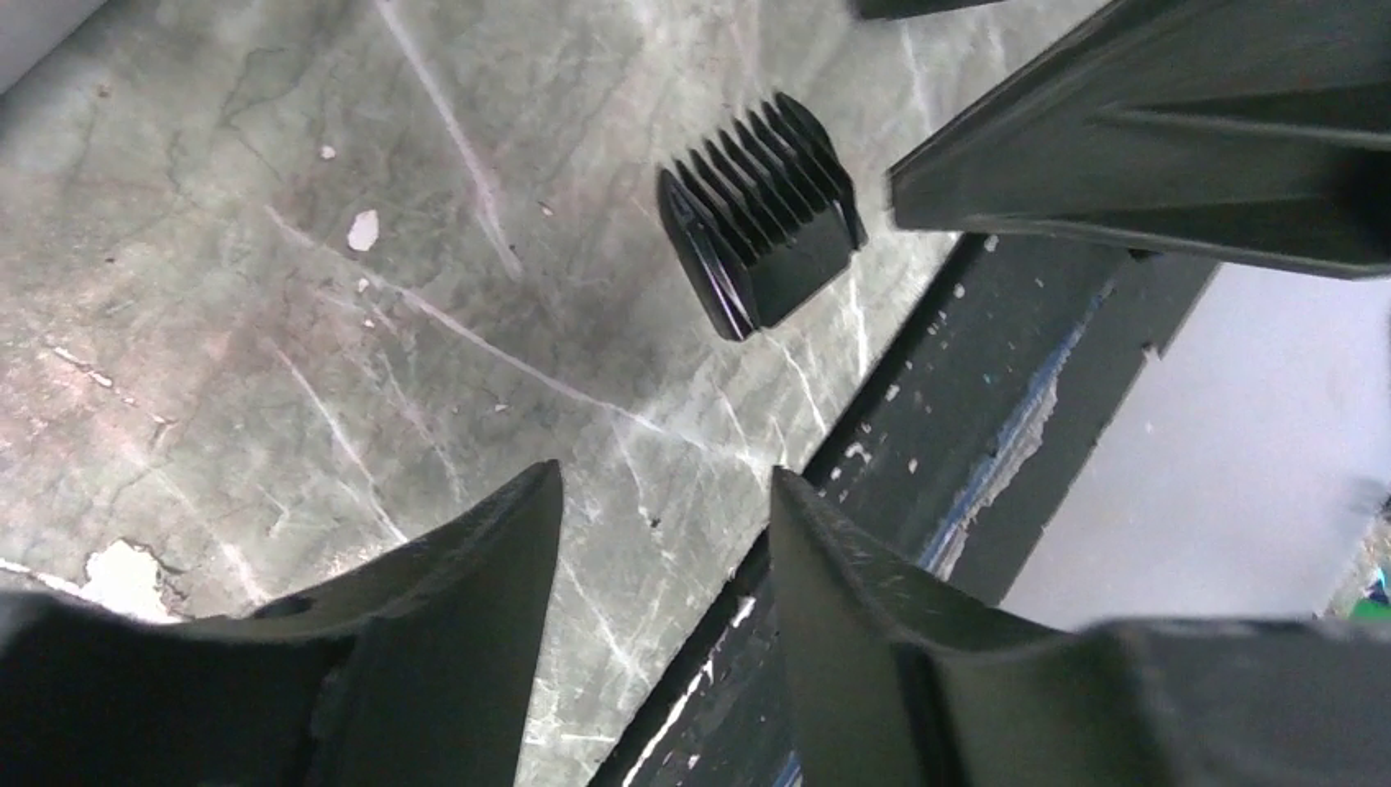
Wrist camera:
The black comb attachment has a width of 5 cm.
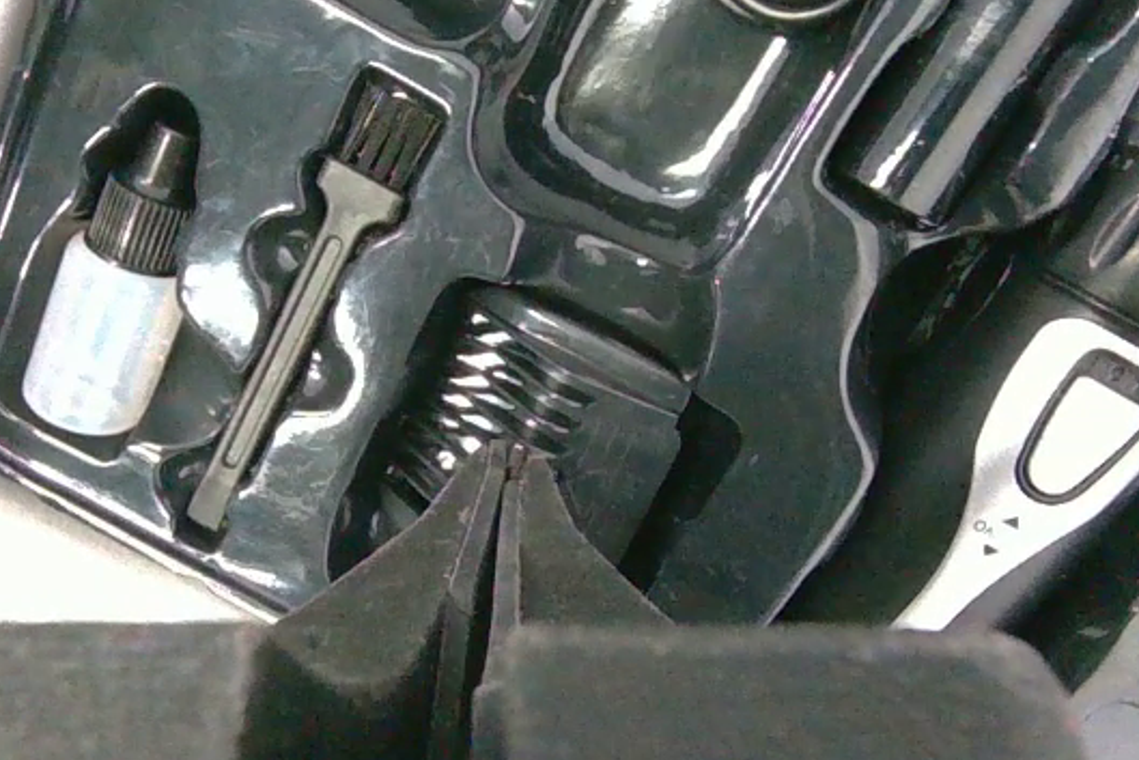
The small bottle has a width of 2 cm.
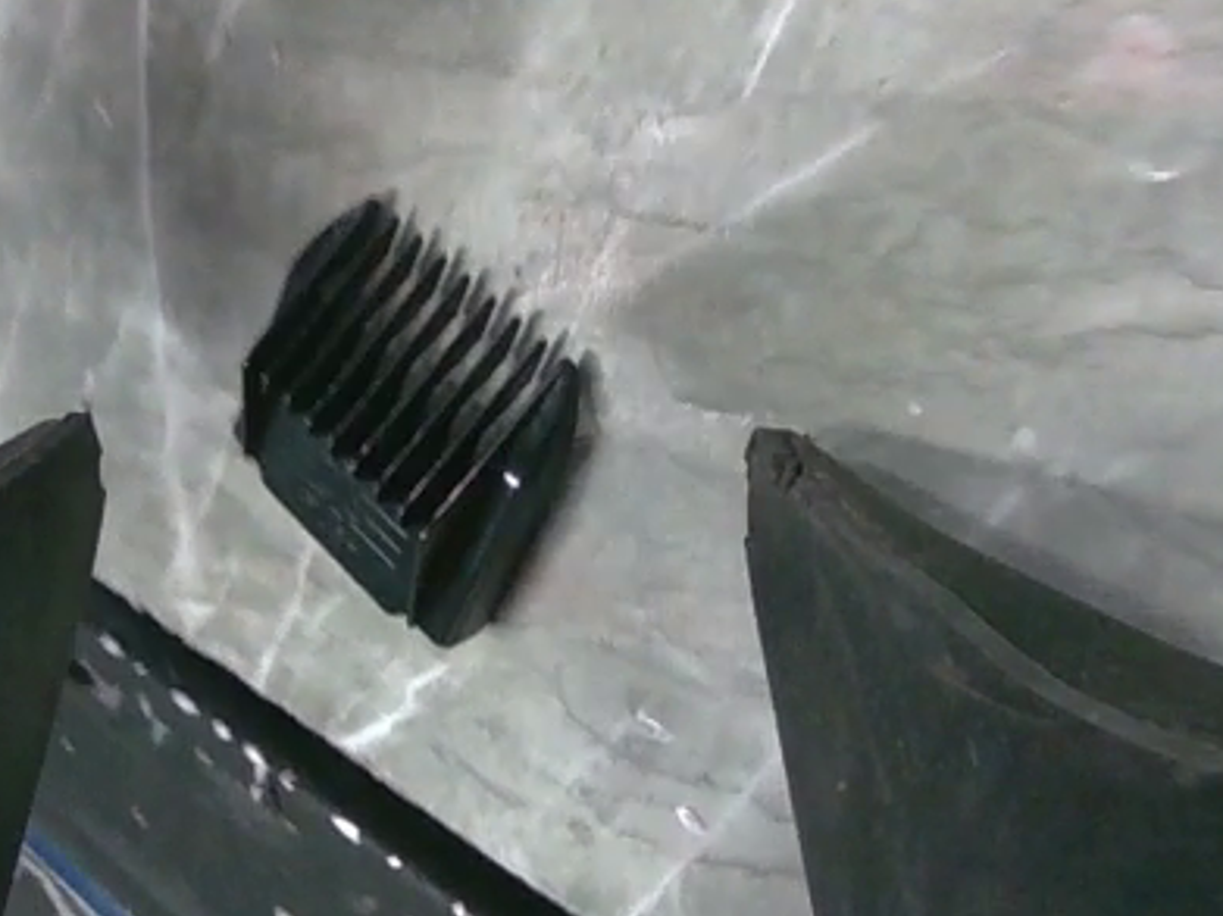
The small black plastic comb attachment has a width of 5 cm.
